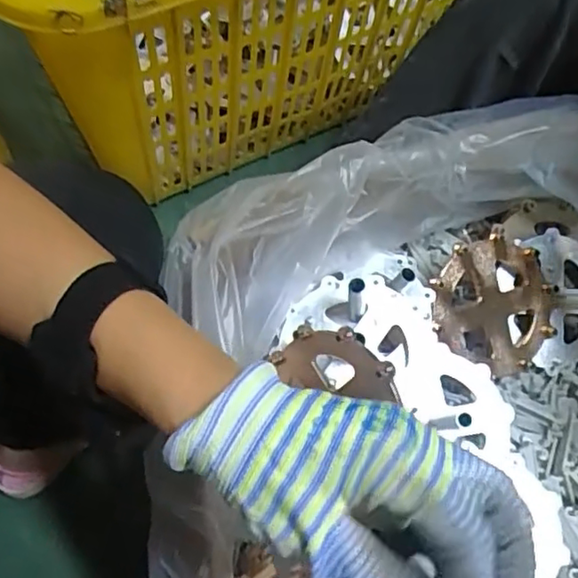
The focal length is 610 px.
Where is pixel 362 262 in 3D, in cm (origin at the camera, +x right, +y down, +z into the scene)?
(6.7, -2.4, 56.0)

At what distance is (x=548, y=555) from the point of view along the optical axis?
489mm

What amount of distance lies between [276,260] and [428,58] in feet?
1.043

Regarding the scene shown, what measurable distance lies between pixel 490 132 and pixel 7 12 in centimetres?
40.9

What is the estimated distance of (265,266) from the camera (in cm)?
48.9

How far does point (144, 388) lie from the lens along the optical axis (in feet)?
0.798

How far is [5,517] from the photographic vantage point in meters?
0.681

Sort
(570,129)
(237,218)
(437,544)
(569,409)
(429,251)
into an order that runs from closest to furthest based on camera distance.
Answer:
1. (437,544)
2. (237,218)
3. (570,129)
4. (569,409)
5. (429,251)

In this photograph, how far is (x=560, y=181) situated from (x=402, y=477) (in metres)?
0.465

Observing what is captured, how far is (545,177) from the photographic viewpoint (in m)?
0.569

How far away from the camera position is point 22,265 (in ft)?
0.898

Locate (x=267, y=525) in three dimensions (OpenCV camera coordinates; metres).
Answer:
(-0.008, 0.084, 0.217)

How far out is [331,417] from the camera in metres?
0.221

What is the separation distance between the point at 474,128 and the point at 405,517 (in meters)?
0.402

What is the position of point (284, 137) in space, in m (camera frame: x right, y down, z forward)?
(-0.008, -0.233, 0.942)

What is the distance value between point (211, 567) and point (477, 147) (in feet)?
1.239

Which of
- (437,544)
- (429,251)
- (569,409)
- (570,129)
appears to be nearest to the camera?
(437,544)

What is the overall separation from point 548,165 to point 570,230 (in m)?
0.109

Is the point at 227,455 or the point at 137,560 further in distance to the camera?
the point at 137,560

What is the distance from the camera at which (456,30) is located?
612 mm

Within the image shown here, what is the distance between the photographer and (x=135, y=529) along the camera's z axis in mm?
677

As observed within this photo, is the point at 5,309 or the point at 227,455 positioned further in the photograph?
the point at 5,309

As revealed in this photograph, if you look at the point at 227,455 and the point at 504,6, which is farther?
the point at 504,6
